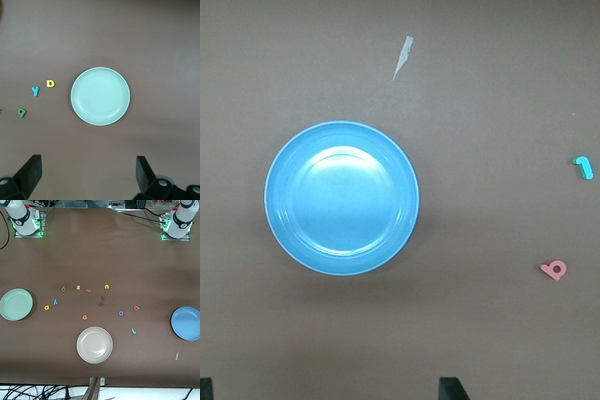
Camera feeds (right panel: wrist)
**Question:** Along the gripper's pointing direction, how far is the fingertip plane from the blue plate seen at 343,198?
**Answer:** 0.355 m.

